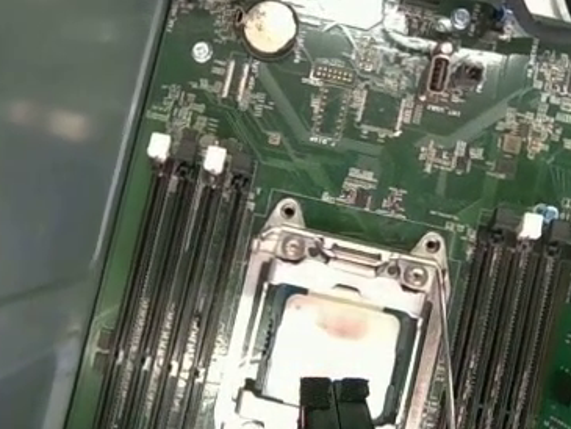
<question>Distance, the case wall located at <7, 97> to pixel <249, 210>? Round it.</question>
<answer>Approx. 4 in</answer>
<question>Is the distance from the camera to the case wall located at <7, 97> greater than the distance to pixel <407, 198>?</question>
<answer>No</answer>
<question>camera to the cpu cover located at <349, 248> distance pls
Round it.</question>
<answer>Approx. 9 in</answer>
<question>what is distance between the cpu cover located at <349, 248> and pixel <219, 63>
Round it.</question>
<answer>Approx. 3 in</answer>
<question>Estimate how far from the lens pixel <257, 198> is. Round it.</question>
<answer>Approx. 9 in</answer>
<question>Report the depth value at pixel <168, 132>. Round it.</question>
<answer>Approx. 9 in</answer>
